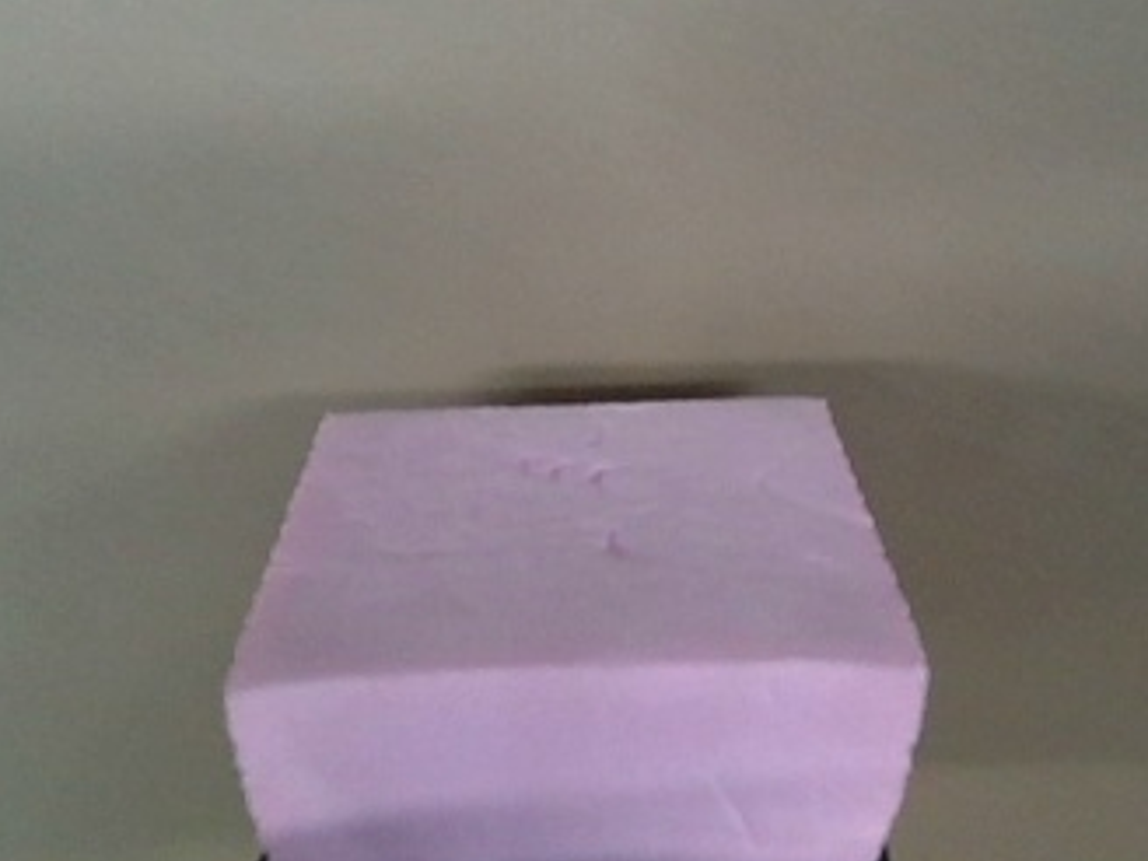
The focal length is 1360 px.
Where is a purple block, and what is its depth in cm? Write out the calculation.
Pixel: (575, 677)
Edge pixels: (245, 783), (906, 758)
Size in pixels = √((906 − 245)² + (783 − 758)²) = 661 px
Physical size ≈ 6.0 cm
Depth = focal length × physical size / size in pixels = 1360 × 6.0 / 661 = 12.3 cm
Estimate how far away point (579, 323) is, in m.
0.193
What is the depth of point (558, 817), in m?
0.124
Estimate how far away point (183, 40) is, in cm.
18.0
